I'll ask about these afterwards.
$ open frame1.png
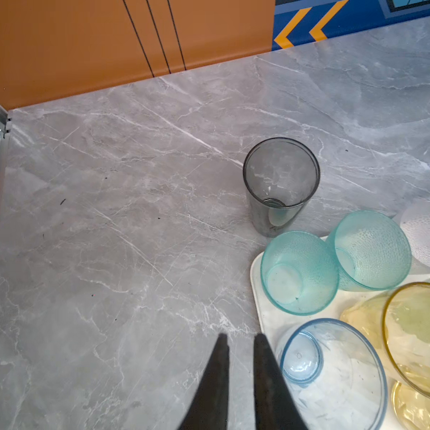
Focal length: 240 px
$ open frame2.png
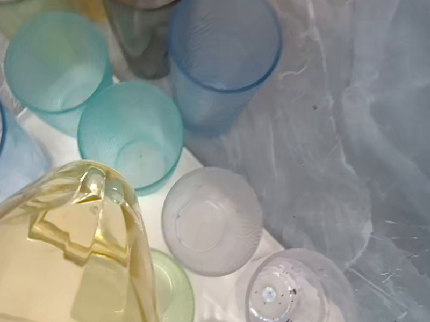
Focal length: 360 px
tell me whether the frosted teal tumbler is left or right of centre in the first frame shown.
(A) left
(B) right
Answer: (B) right
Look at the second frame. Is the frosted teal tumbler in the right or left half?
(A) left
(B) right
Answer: (A) left
